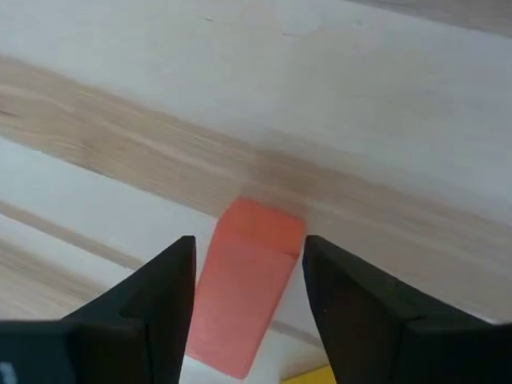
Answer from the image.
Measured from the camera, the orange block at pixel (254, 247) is 4.5 in away.
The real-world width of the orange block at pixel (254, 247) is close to 1.1 in.
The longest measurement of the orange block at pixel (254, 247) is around 2.5 in.
